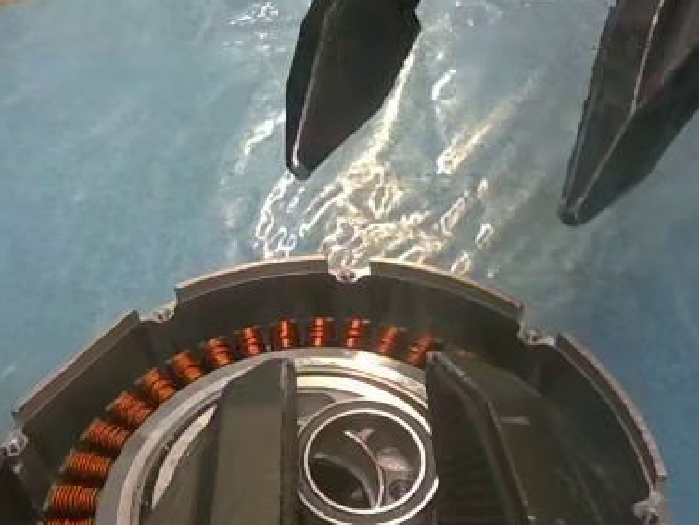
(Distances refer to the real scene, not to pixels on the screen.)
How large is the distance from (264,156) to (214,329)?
12.3 centimetres

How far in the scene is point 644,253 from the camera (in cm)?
20.2

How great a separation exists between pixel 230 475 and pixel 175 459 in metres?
0.04

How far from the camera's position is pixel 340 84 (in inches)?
6.13

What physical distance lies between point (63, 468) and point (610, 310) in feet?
0.44

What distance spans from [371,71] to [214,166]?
0.302 feet

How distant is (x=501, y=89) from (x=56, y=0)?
0.866 ft

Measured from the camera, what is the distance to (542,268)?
0.20 metres

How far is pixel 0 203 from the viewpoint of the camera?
0.763 ft

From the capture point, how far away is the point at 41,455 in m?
0.11

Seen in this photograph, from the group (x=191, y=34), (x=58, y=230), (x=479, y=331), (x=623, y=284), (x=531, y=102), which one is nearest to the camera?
(x=479, y=331)

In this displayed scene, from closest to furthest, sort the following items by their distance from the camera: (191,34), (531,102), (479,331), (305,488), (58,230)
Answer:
(305,488)
(479,331)
(58,230)
(531,102)
(191,34)

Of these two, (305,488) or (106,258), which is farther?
(106,258)

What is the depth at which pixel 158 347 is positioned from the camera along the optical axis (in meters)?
0.13

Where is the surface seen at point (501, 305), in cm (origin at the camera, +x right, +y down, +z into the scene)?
(2.4, 0.7, 12.1)

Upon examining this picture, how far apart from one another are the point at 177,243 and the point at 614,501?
0.524ft

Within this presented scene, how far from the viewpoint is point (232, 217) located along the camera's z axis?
8.53 inches

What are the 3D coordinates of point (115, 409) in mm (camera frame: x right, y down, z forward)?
(-39, 24, 116)

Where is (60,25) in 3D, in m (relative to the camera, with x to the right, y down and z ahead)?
(-0.147, -0.121, 0.366)

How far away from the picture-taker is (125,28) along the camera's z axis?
35.3 cm

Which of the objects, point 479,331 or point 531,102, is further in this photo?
point 531,102

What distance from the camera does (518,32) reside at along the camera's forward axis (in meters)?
0.32

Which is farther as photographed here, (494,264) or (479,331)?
(494,264)
